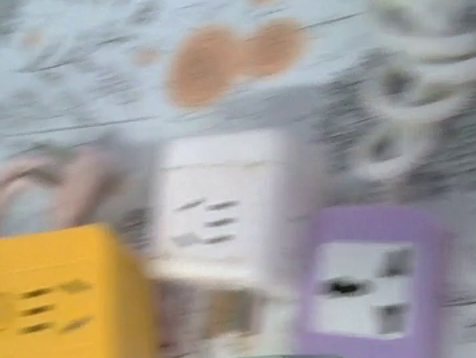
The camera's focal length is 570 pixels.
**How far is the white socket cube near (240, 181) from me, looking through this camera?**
Looks like 21.0cm.

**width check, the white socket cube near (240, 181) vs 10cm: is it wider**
no

